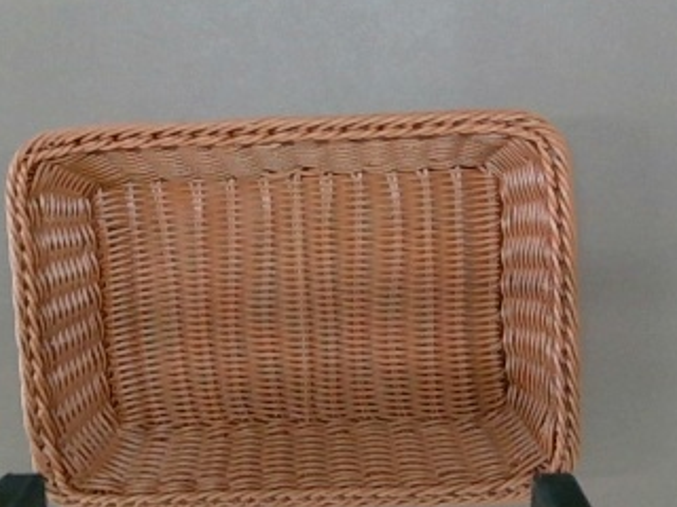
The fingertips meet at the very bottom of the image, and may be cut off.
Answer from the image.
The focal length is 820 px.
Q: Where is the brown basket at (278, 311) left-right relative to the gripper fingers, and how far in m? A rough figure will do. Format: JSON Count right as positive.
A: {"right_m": -0.03}
